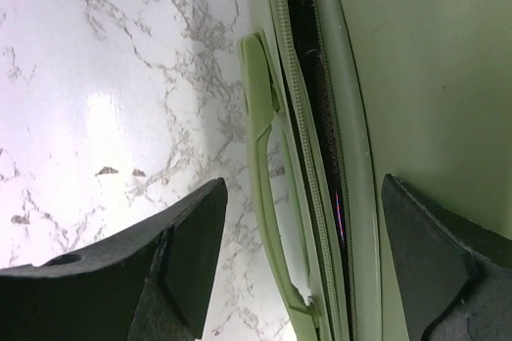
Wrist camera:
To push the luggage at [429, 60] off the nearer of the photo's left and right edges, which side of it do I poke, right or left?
Left.
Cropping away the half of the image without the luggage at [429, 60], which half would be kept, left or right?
Right.
